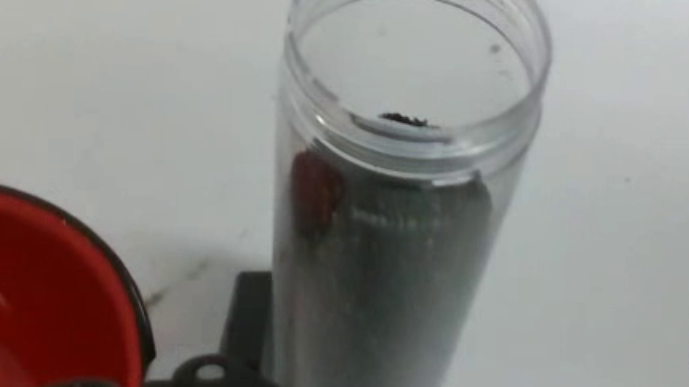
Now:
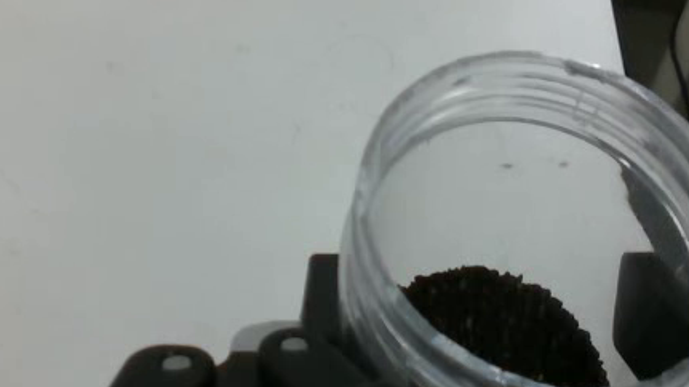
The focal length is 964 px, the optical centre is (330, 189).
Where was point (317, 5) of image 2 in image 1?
out of view
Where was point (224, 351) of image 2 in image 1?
[205, 78]
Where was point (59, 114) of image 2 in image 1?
out of view
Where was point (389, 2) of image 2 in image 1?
out of view
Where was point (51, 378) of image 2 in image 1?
[10, 88]
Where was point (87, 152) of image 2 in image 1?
out of view
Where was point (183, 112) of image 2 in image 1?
out of view
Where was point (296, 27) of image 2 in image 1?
out of view
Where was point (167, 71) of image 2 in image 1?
out of view
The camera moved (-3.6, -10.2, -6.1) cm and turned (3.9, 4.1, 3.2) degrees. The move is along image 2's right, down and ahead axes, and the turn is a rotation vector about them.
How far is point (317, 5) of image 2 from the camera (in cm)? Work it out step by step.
Same point in image 1: out of view, so can't triangulate
Depth: about 69.4 cm
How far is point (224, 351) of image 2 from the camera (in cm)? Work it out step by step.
Same point in image 1: (205, 78)
Lens distortion: small
Corrected for the turn = (205, 78) rotated by (-3.9, -4.1, -3.2) degrees = (131, 152)
Shift in y = 152 - 351 = -199 px
Pixels from centre = 152 - 189 = -37 px
Depth = (focal length * move down - pixels from centre * move ahead) / shift = (964 * (-10.2) - (-37) * (-6.1)) / (-199) = (-9832.8 - 225.7) / (-199) = -10058.5 / (-199) = 50.5 cm
